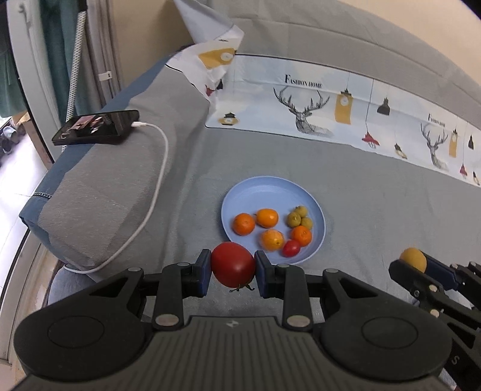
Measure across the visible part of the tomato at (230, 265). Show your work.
True size ~ 2.6 cm
Opposite edges: (217, 279), (247, 250)
Size in pixels = sqrt((247 - 217)**2 + (279 - 250)**2) = 42 px
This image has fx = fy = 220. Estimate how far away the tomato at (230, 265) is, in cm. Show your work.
Depth = focal length * true size / size in pixels = 220 * 2.6 / 42 = 13.6 cm
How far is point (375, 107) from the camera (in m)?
0.608
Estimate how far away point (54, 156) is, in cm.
78.9
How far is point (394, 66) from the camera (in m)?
0.501
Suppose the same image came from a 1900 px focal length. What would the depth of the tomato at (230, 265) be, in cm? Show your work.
Depth = focal length * true size / size in pixels = 1900 * 2.6 / 42 = 117.6 cm
